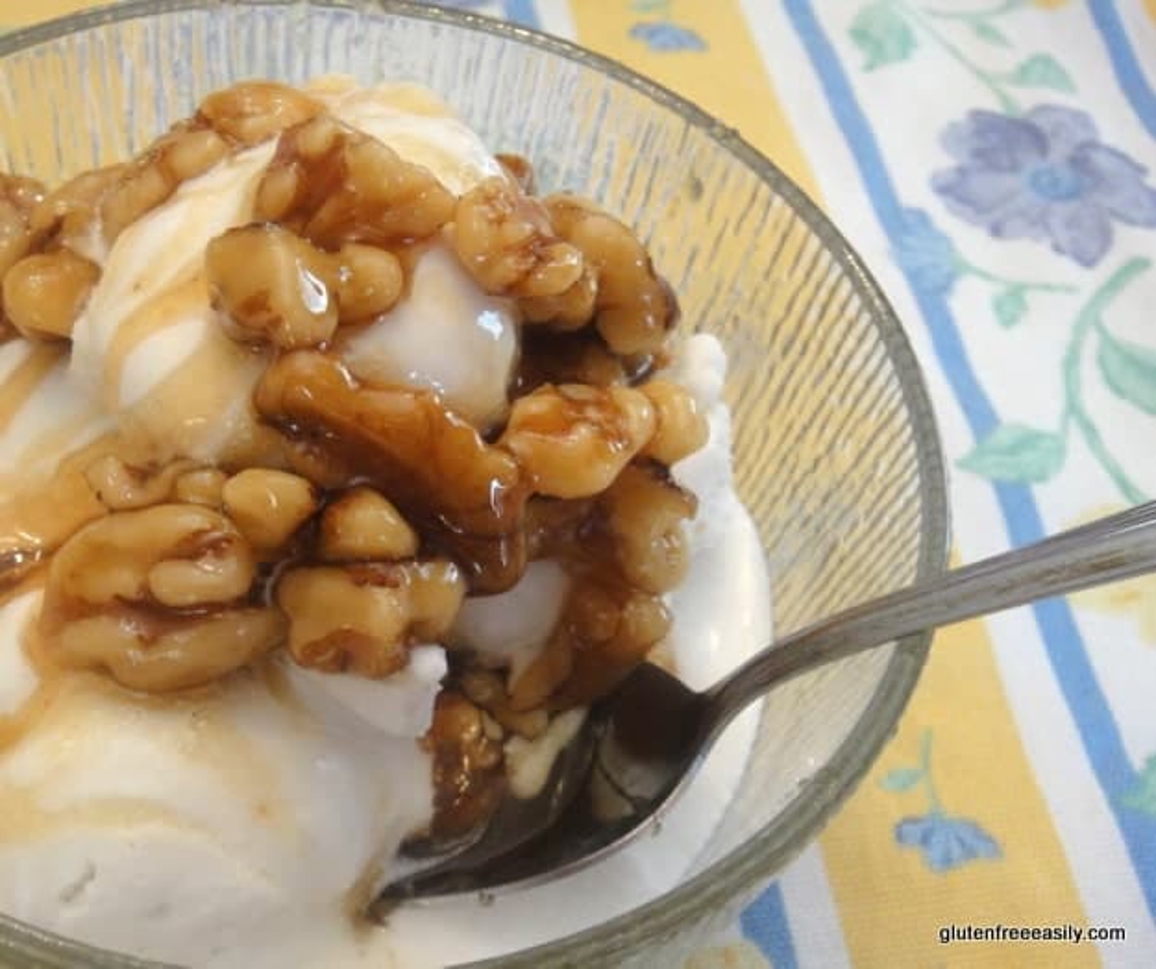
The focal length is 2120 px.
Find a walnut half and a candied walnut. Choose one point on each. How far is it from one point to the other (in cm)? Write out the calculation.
Walnut half: at (156, 600), depth: about 24.1 cm
Candied walnut: at (409, 459), depth: about 24.2 cm
Offset in the image plane: about 3.3 cm
Depth offset = 24.2 - 24.1 = 0.1 cm
Straight-line distance = sqrt(offset in the image plane^2 + depth offset^2) = sqrt(3.3^2 + 0.1^2) = 3.3 cm
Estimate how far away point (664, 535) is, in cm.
26.6
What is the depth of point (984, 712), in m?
0.32
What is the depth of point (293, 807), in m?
0.25
